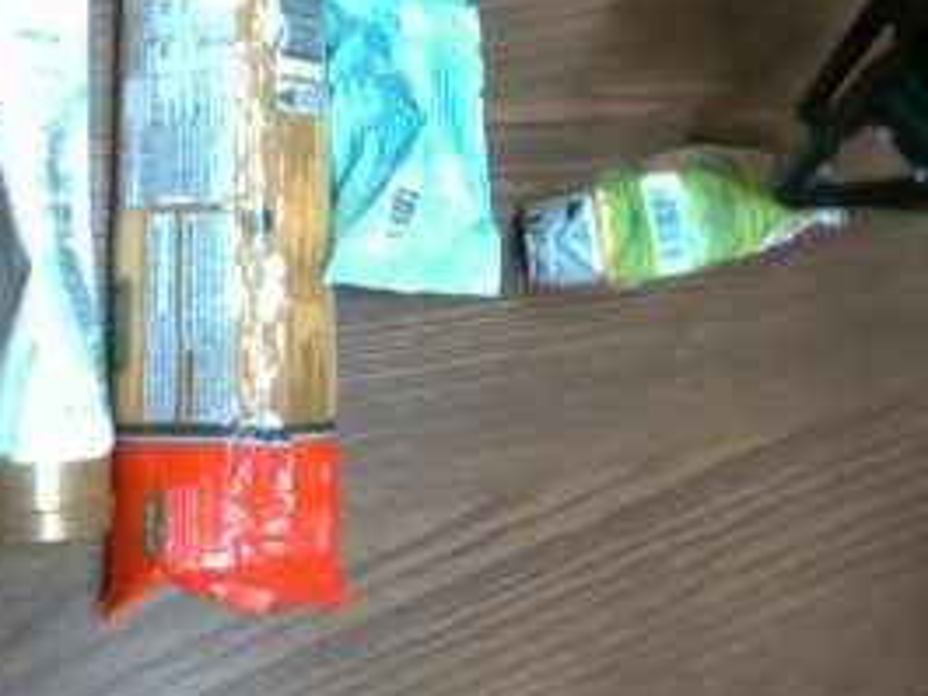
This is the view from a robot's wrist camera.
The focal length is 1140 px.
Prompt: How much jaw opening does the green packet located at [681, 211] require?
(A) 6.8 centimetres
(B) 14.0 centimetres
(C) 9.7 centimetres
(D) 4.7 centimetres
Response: D

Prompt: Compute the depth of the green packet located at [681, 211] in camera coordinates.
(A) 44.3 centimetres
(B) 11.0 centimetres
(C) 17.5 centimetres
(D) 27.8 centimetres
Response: A

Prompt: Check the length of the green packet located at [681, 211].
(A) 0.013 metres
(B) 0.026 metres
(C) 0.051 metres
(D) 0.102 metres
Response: D

